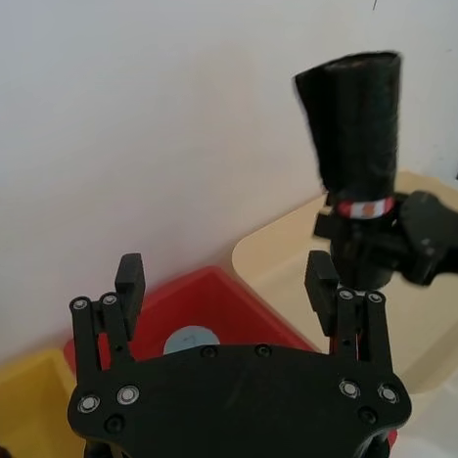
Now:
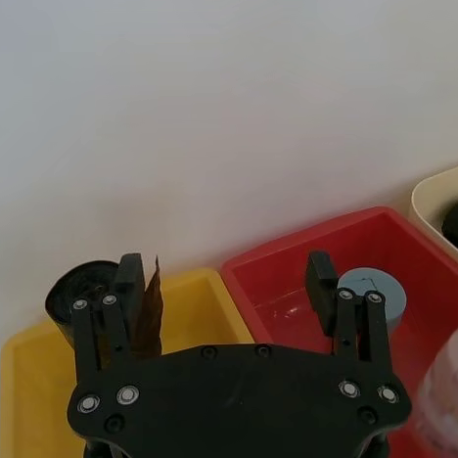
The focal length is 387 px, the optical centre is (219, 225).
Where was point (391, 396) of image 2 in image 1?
on the gripper
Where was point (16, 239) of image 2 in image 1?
out of view
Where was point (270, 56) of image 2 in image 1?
[79, 163]
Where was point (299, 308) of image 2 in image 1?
hidden
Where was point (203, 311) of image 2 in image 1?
[50, 392]
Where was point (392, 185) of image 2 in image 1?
[221, 246]
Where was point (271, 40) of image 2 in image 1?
[77, 151]
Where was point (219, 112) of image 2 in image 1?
[38, 213]
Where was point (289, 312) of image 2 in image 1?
hidden
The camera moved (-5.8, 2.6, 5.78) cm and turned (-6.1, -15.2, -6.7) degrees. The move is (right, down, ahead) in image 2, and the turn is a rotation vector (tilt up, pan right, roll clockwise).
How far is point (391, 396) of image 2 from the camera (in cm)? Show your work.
In image 1: it moves with the camera, so can't triangulate
Depth by eye ≈ 9.1 cm
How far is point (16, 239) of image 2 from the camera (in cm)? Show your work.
In image 1: out of view, so can't triangulate
Depth by eye ≈ 27.1 cm
